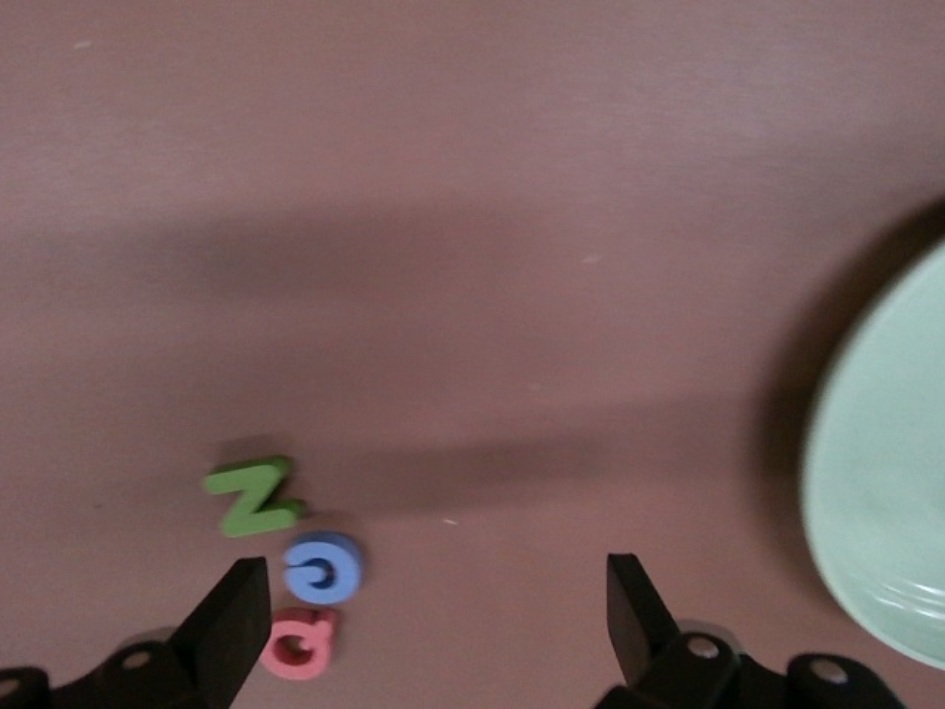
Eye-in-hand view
* **the pale mint round plate seen at (x=874, y=457) fingertip range (cm):** 17.8
